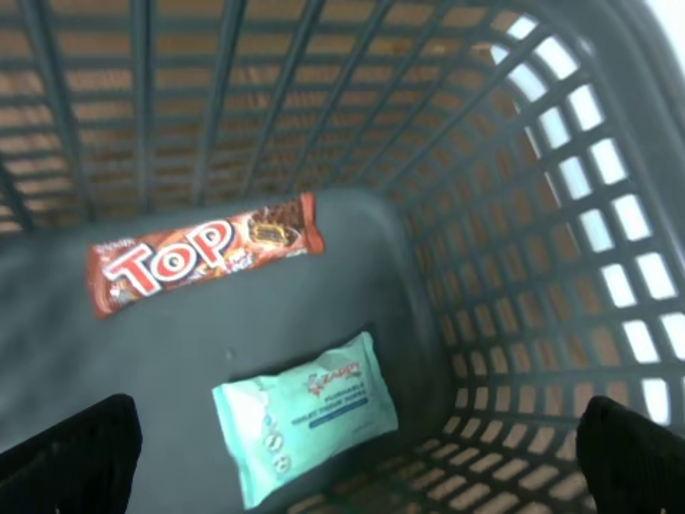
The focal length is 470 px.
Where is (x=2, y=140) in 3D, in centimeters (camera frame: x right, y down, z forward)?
(-16.4, -5.6, 22.6)

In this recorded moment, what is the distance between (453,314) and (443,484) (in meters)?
0.141

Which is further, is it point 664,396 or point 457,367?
point 457,367

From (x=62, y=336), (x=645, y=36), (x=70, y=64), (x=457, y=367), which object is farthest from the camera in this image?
(x=457, y=367)

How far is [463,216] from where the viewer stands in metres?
0.361

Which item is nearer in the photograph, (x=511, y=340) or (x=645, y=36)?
(x=645, y=36)

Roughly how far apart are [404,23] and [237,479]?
30.9cm

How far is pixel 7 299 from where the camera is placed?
1.013 ft

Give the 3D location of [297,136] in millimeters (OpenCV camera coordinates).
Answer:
(-30, -80, 308)

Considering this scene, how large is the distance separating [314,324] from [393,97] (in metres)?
0.187

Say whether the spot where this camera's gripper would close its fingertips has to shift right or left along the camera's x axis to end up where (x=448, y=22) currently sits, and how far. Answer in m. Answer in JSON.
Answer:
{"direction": "right", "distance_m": 0.055}

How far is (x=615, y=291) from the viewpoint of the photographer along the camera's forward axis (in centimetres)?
26.8

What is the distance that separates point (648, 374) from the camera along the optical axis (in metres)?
0.259

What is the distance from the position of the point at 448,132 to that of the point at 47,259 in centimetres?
29.6

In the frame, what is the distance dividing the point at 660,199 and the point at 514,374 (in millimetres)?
165

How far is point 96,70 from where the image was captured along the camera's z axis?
20.4 centimetres

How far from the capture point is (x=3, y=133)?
8.75 inches

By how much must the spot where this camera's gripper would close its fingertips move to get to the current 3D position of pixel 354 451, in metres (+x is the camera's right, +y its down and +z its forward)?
(0.007, 0.113, 0.254)

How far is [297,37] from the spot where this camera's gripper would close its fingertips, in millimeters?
190

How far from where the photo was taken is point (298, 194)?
39.5 centimetres

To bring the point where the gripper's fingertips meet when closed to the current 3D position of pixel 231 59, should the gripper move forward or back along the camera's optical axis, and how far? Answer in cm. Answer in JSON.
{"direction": "forward", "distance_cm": 12.7}

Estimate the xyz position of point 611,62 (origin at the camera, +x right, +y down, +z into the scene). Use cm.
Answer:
(14.4, -10.4, 24.2)

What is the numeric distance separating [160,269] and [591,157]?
11.40 inches

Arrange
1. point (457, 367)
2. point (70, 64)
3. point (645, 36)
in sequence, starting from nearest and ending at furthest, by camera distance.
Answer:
point (70, 64) < point (645, 36) < point (457, 367)

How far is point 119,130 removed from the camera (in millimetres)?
247

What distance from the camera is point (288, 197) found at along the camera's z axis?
1.279ft

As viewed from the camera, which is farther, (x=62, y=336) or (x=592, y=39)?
(x=62, y=336)
